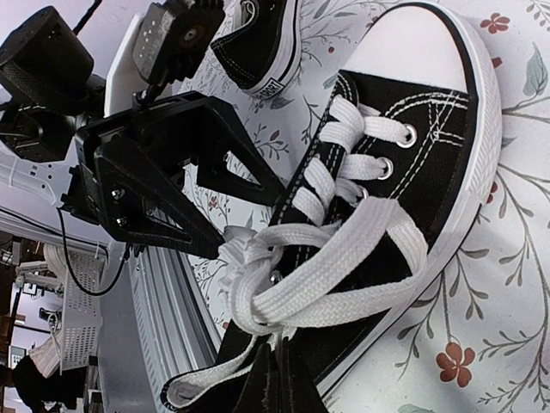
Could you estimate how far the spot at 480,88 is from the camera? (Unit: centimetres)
8.8
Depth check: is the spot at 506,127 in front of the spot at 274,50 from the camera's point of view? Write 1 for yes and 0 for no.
1
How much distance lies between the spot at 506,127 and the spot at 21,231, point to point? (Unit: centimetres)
88.3
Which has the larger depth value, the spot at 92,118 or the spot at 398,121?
spot at 92,118
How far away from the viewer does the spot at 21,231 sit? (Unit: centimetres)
55.0
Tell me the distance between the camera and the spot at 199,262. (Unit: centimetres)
27.3
